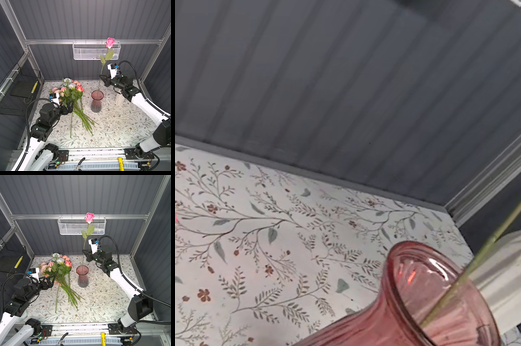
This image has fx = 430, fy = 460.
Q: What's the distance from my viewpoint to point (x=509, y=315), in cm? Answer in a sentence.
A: Point (x=509, y=315) has a depth from the camera of 51.4 cm.
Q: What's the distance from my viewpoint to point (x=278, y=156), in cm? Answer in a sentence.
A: Point (x=278, y=156) has a depth from the camera of 75.4 cm.
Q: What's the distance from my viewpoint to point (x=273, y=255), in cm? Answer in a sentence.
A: Point (x=273, y=255) has a depth from the camera of 56.1 cm.
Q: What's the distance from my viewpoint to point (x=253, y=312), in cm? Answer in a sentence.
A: Point (x=253, y=312) has a depth from the camera of 47.6 cm.
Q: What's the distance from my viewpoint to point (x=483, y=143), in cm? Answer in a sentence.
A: Point (x=483, y=143) has a depth from the camera of 93.3 cm.
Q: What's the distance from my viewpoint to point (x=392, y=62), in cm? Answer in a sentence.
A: Point (x=392, y=62) has a depth from the camera of 71.6 cm.
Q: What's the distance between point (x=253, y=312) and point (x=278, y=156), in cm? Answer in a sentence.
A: The Euclidean distance from point (x=253, y=312) to point (x=278, y=156) measures 32.9 cm.
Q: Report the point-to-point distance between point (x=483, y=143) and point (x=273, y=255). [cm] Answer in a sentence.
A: The distance separating point (x=483, y=143) and point (x=273, y=255) is roughly 52.8 cm.
